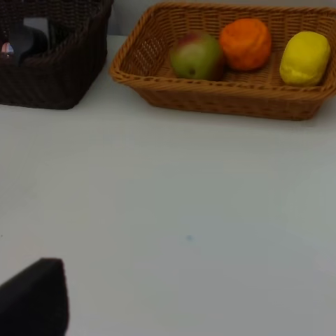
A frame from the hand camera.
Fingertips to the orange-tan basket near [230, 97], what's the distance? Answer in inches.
16.4
